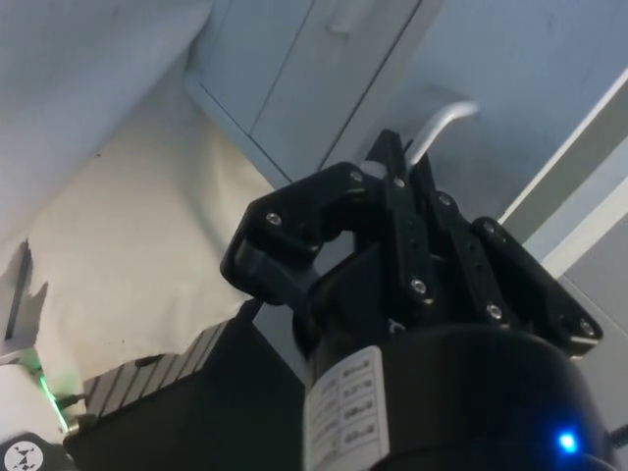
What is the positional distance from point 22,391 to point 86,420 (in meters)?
0.178

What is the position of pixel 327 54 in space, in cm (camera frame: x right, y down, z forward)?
(0.8, -14.1, 43.9)

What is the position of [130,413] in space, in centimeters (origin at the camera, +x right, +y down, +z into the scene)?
(-33.3, 30.1, 108.1)

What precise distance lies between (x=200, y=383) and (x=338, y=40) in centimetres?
87.5

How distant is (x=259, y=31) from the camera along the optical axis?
0.478 m

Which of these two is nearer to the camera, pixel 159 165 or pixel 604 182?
pixel 604 182

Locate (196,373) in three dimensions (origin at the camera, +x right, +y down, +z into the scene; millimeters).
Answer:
(-233, 249, 1171)

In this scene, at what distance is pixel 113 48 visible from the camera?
471 mm

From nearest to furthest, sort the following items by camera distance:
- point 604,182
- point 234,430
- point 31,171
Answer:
1. point 604,182
2. point 31,171
3. point 234,430

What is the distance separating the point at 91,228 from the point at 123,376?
1.376 ft

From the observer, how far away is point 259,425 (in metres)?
1.127

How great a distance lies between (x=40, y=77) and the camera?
17.75 inches

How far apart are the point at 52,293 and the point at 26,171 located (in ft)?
0.618

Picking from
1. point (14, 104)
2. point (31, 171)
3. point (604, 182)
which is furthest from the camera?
point (31, 171)

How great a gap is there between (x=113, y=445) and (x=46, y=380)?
1.311 feet

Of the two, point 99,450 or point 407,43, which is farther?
point 99,450

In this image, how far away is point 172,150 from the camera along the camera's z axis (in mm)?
611

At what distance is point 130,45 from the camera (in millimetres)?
477

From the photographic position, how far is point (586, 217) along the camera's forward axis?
344 millimetres

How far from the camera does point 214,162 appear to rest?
0.667 metres

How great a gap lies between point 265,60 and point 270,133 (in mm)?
58

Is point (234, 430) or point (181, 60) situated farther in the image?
point (234, 430)

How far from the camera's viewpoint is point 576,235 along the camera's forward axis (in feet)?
1.176
